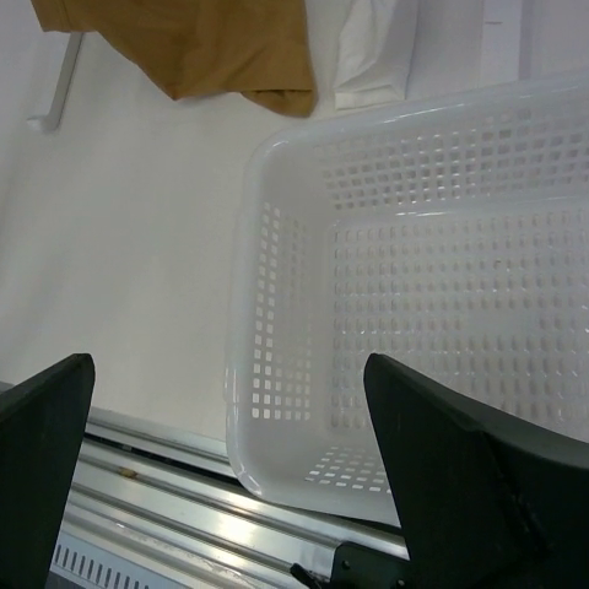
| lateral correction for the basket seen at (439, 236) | right |
